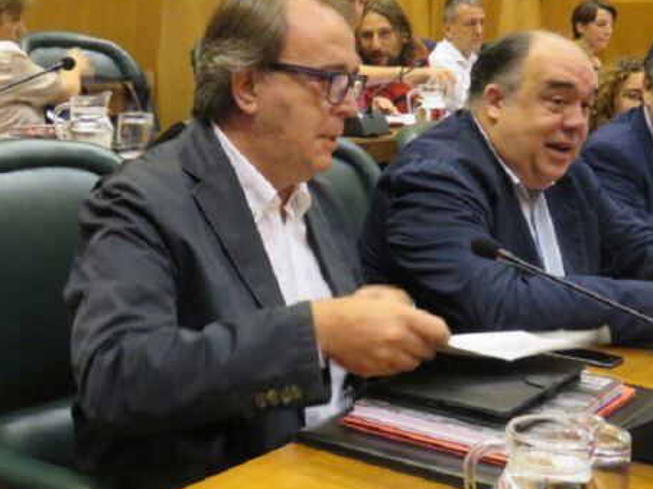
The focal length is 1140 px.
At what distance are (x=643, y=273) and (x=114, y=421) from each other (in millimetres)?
1263

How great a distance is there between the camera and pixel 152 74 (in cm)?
517

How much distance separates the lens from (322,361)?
4.08 feet

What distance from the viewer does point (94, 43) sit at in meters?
3.90

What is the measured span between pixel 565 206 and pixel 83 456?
3.57 feet

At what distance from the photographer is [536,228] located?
2038 millimetres

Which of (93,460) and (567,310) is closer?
(93,460)

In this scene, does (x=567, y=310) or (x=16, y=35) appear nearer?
(x=567, y=310)

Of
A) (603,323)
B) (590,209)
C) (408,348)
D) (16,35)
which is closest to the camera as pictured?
(408,348)

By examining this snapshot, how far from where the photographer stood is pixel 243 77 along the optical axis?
150 centimetres

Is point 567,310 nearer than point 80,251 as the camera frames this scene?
No

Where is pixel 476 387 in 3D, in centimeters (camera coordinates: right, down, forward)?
(16, 16, 126)

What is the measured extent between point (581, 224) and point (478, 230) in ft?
1.23

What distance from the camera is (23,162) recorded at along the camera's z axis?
5.27ft

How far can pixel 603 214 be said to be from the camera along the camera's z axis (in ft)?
7.25

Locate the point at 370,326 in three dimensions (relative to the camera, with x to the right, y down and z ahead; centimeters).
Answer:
(5, 9, 122)

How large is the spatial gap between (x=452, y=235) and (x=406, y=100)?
2.87m

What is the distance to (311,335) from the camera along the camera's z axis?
1227 millimetres

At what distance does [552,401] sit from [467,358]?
0.12 metres

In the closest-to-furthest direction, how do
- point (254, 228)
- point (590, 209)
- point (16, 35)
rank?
point (254, 228) < point (590, 209) < point (16, 35)

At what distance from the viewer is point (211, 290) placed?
1.37m

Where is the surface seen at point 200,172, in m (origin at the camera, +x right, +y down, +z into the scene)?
(-0.16, -0.09, 1.44)

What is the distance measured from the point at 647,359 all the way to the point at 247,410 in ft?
2.12
